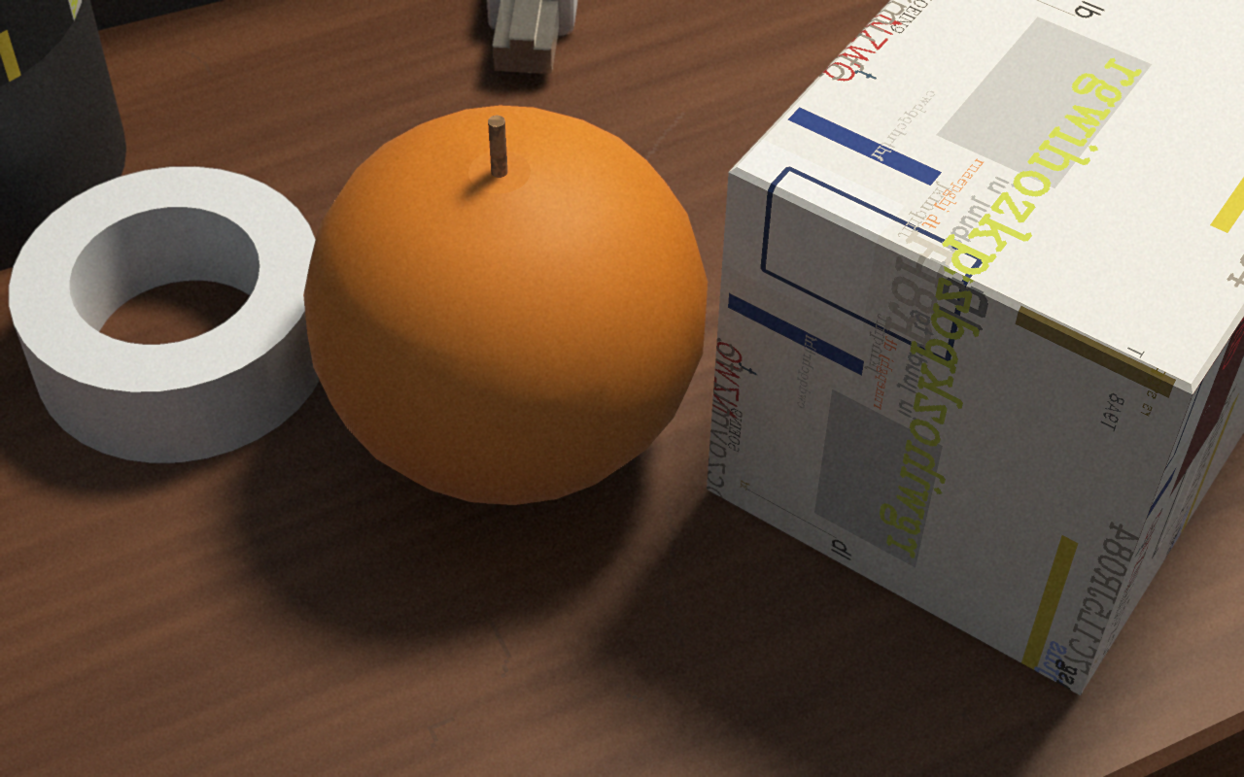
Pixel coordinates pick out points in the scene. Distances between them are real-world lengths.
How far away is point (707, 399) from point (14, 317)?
0.12m

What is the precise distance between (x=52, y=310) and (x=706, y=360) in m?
0.11

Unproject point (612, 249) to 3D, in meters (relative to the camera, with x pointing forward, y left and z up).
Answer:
(0.283, 0.001, 0.021)

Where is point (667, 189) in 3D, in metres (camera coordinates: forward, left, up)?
(0.300, -0.007, 0.031)

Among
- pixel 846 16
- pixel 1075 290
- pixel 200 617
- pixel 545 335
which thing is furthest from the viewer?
pixel 846 16

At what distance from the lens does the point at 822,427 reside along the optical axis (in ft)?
0.95

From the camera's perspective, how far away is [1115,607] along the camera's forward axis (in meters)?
0.28

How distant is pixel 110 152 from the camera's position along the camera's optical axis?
0.36 metres

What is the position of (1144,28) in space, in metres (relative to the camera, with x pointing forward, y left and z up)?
(0.283, -0.077, 0.053)

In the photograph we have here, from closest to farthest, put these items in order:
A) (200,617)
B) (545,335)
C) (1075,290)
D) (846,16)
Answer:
(1075,290) < (545,335) < (200,617) < (846,16)

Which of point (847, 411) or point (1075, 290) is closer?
point (1075, 290)

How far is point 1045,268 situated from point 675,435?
0.09 meters

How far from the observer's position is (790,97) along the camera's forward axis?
15.13 inches

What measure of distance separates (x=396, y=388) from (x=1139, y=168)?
0.11m

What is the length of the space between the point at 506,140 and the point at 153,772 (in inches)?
4.29

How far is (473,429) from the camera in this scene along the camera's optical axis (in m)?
0.28

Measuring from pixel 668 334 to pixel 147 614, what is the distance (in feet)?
0.31

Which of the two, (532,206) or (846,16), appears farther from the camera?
(846,16)

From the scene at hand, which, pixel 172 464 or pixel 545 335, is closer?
pixel 545 335

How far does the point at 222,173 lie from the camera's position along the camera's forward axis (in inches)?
13.48

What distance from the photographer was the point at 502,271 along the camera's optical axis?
10.94 inches

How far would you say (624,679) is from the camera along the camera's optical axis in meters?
0.30

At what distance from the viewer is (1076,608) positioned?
283mm
